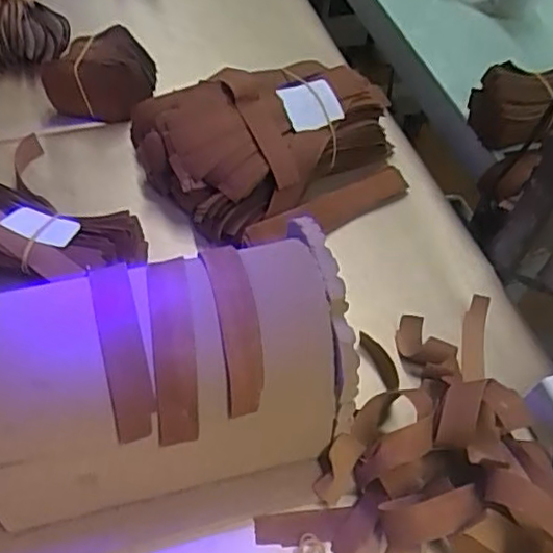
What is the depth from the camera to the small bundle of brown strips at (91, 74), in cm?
55.2
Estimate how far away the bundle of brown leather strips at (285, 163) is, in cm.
50.0
